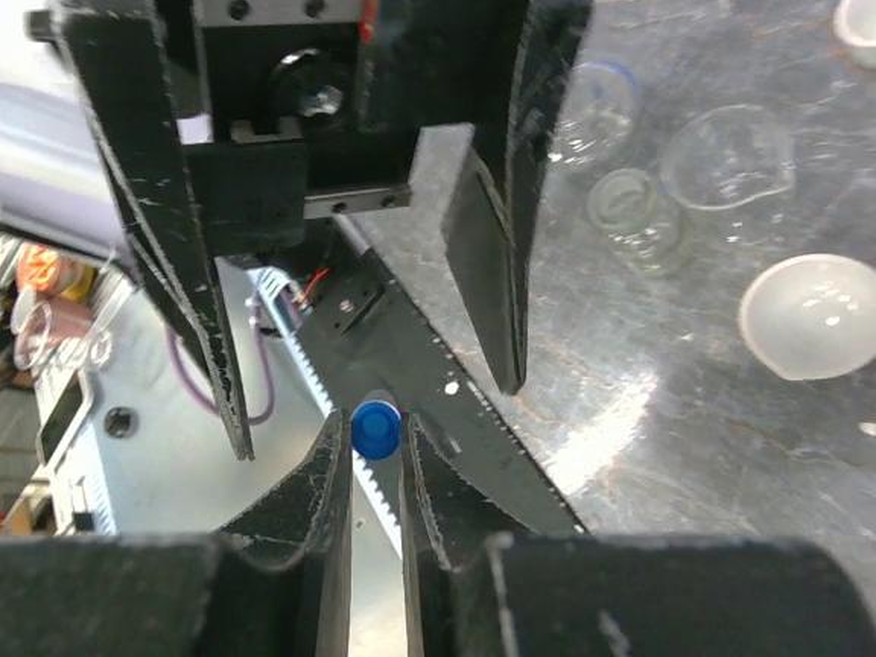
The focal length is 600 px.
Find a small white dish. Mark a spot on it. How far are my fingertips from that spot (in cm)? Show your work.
Where the fingertips would meet: at (378, 425), depth ≈ 14.9 cm
Small white dish: at (806, 317), depth ≈ 31.2 cm
Ahead = object depth - fingertip depth = 31.2 - 14.9 = 16.3 cm
Right of the fingertips ≈ 22.5 cm
Down from the fingertips ≈ -3.4 cm
Total distance = sqrt(ahead^2 + right^2 + down^2) = sqrt(16.3^2 + 22.5^2 + (-3.4)^2) = 28.0 cm
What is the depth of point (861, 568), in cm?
28.4
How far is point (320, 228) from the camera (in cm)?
55.6
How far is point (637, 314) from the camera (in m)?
0.379
